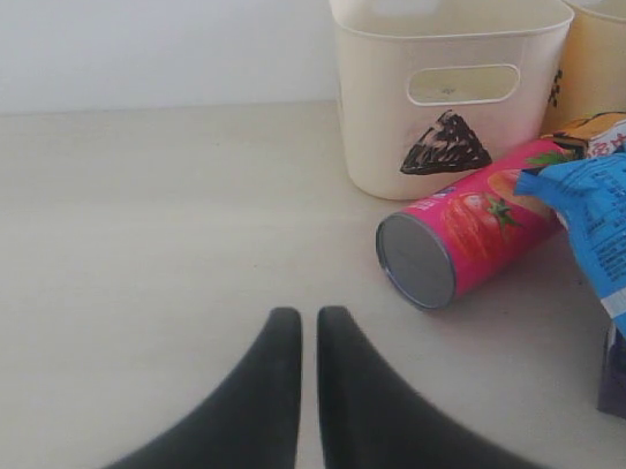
### which one is more distant pixel 37,35 or the pink tube at pixel 469,236
pixel 37,35

### Does pixel 397,226 fall at a range of less than 900mm from the camera?
yes

### How far away does pixel 300,60 sit from the point where this was shot? I need it in millimetres.
648mm

### Give an estimate of the distance between pixel 37,35 and pixel 442,57. I need it in millimetres.
463mm

### What's the range from the camera to pixel 442,57? I need it in millimetres.
392mm

### Range to pixel 425,88? I need it in millimetres.
595mm

### distance camera pixel 142,391
I need it in millimetres.
341mm

